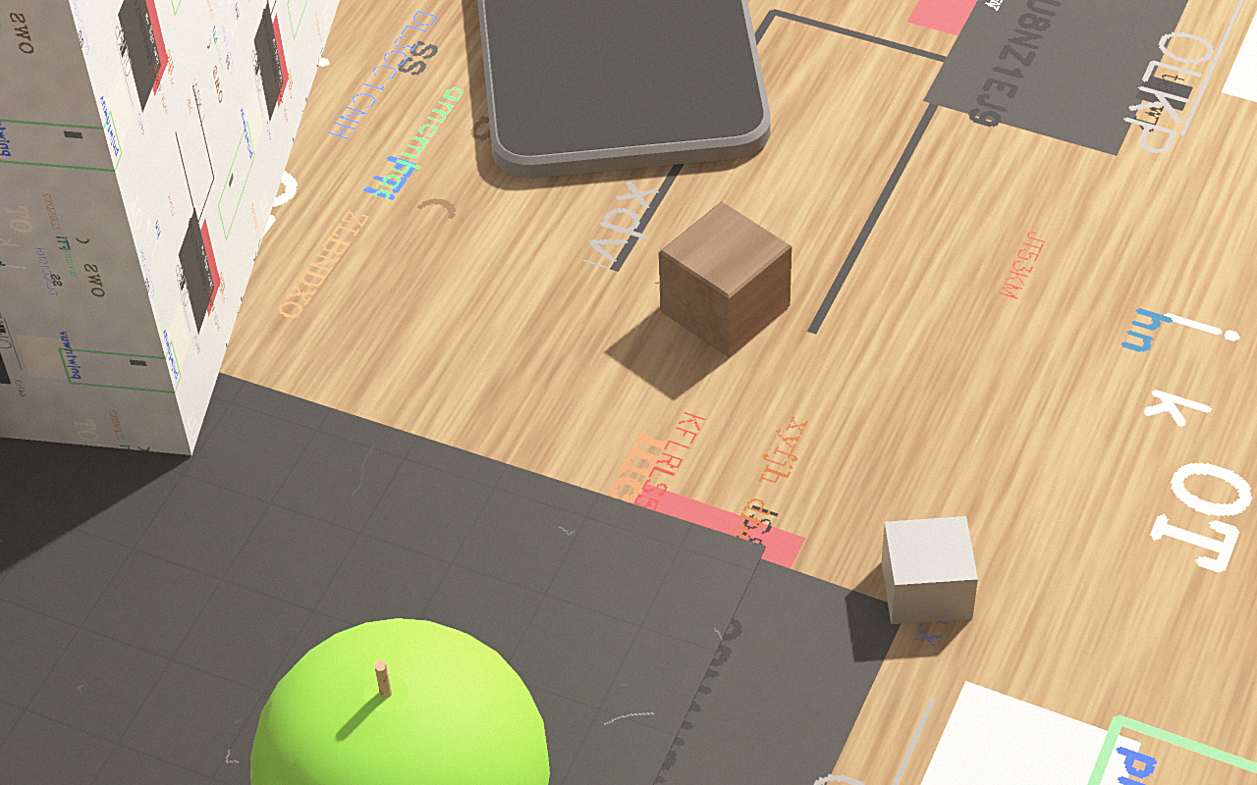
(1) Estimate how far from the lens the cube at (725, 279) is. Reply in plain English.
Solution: Maybe 61.3 centimeters.
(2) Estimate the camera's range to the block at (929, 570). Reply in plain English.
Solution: 56.4 centimeters or so.
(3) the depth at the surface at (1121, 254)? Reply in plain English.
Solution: Its depth is about 64.6 centimeters.
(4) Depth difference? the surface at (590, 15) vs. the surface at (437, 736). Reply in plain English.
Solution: Roughly 20.7 centimeters farther from the camera.
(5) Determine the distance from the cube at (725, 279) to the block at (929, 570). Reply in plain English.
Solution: Just about 9.6 centimeters.
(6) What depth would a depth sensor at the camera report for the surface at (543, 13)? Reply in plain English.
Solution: Its depth is about 70.1 centimeters.
